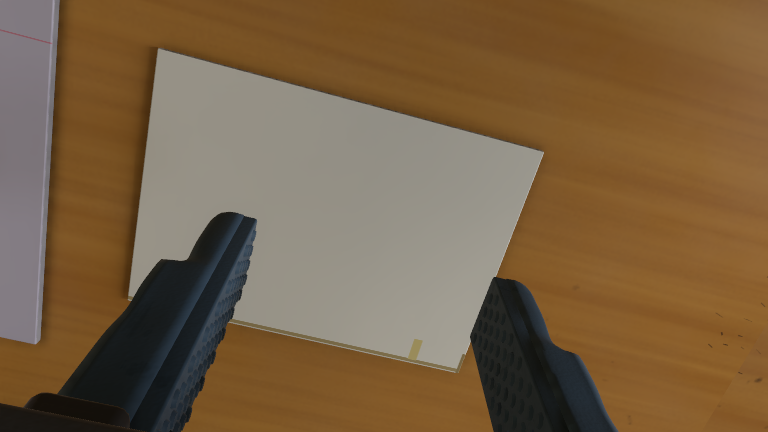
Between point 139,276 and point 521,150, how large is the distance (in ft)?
0.582

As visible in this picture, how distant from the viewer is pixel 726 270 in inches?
10.45

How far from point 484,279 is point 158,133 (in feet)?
0.504

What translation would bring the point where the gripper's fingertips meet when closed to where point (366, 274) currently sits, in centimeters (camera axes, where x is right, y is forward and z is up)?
(-0.4, 10.9, -1.0)

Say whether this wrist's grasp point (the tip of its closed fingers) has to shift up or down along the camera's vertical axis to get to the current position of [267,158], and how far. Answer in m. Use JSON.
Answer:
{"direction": "up", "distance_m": 0.041}

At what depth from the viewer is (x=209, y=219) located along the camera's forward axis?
25.0cm

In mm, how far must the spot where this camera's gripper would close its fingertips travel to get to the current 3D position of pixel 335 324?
126

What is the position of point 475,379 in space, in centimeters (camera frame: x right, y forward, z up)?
(4.6, 28.7, -8.1)

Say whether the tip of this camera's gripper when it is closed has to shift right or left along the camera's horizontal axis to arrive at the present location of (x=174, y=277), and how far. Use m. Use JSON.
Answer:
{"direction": "left", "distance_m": 0.036}

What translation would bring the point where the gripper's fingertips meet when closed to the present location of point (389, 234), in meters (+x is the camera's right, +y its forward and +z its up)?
(0.006, 0.102, 0.009)

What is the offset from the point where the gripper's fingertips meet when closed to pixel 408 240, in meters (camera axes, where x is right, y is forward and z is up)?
(0.015, 0.103, 0.006)

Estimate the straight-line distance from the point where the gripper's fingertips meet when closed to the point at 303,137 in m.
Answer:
0.103

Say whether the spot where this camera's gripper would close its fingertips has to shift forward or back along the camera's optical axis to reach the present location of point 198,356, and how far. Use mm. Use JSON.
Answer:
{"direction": "back", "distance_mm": 53}

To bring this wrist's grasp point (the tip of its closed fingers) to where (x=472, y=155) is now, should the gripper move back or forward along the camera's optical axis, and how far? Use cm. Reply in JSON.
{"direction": "forward", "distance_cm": 8.9}

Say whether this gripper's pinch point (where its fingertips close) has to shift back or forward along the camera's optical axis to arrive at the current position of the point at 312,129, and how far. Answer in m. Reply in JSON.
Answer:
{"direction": "forward", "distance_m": 0.084}

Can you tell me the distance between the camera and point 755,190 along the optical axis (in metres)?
0.251

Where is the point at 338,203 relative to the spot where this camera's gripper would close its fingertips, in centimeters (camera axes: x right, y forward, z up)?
(-1.5, 9.6, 2.2)

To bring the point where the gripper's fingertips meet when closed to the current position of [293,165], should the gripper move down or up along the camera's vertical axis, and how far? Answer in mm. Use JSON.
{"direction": "up", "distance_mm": 38}

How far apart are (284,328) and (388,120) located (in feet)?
0.362

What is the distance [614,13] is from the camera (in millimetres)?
223
